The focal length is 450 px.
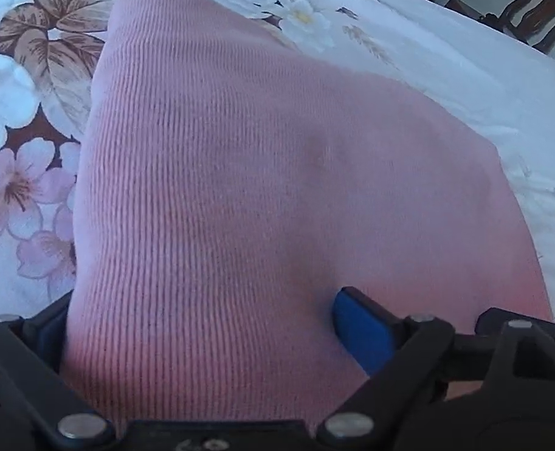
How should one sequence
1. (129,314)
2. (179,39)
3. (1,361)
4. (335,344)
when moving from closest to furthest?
(1,361)
(129,314)
(335,344)
(179,39)

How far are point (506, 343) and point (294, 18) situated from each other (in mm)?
296

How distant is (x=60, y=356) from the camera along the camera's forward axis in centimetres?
9.9

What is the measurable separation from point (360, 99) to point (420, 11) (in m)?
0.319

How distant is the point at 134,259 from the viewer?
0.360 feet

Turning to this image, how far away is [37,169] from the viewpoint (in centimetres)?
16.4

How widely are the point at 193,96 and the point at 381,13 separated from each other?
319 millimetres

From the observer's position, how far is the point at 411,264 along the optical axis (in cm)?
17.3

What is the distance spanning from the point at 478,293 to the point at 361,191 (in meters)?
0.073

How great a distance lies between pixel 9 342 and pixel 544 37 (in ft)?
8.681

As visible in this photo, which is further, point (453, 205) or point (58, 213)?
point (453, 205)

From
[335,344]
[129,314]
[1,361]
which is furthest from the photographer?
[335,344]

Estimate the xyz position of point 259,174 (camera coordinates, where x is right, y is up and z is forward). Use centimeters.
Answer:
(-0.6, 1.6, 14.5)

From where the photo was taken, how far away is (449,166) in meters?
0.221

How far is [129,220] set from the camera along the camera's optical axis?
0.375ft

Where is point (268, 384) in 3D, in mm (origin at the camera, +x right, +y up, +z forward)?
(-2, -41, 113)

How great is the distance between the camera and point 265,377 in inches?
4.46

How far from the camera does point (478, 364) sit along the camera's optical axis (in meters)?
0.091

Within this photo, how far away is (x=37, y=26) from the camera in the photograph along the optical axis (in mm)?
202

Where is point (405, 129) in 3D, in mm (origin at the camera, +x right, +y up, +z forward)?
(65, 46, 216)

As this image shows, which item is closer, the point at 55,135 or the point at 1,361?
the point at 1,361

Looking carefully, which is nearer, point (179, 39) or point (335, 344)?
point (335, 344)

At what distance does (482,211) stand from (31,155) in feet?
0.705
